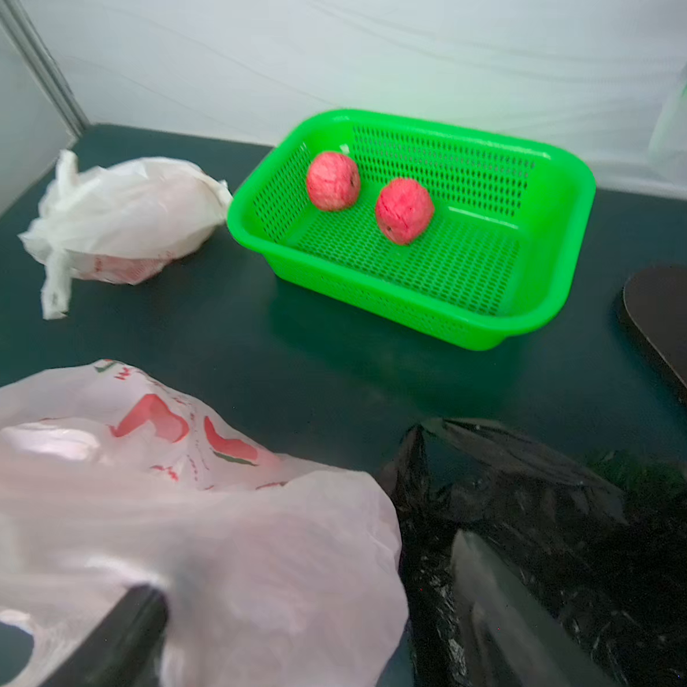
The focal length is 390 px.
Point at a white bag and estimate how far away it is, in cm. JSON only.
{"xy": [130, 215], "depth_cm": 48.4}
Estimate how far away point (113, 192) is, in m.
0.48
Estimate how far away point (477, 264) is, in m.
0.50
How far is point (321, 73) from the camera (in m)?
0.58
